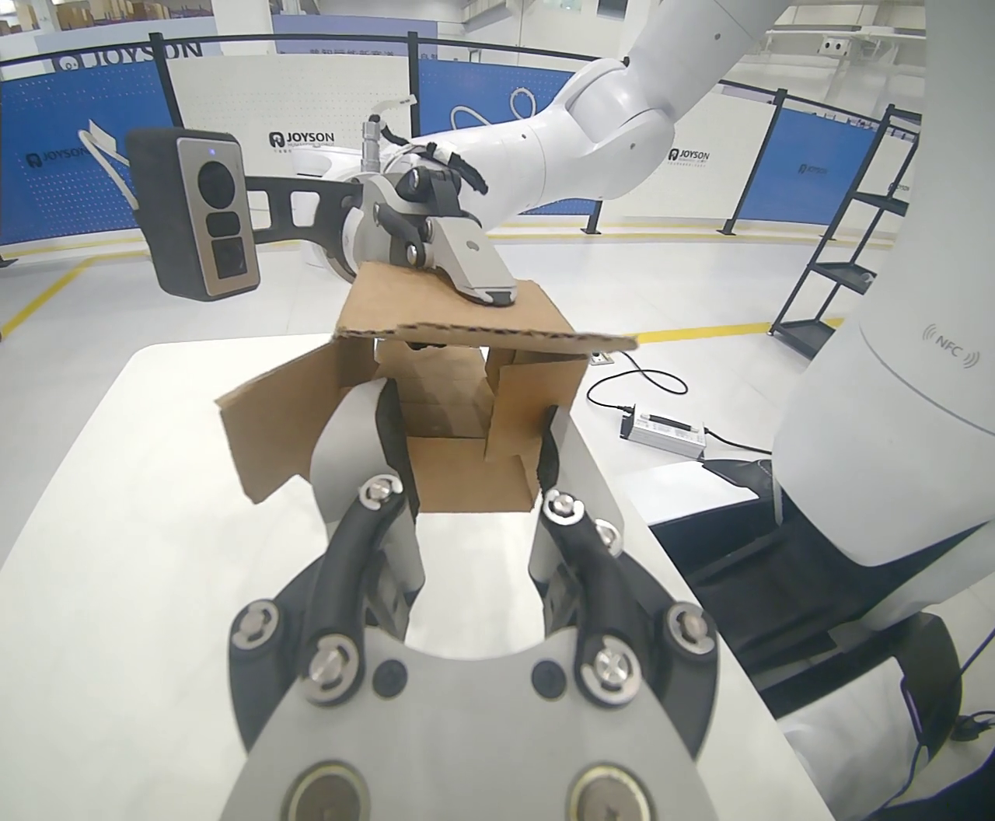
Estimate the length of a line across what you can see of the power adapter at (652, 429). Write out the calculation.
Real span ~ 28.6 cm
Endpoints: (621, 421), (705, 444)
Span in the image = sqrt((705 - 621)**2 + (444 - 421)**2) = 87 px
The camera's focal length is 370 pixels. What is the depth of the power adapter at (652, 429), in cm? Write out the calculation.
Distance = focal length * real span / span in the image = 370 * 28.6 / 87 = 121.6 cm
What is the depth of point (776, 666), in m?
0.590
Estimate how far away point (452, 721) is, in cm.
5.3
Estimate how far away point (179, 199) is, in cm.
13.9
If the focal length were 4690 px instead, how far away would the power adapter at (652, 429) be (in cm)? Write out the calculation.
Distance = focal length * real span / span in the image = 4690 * 28.6 / 87 = 1541.8 cm
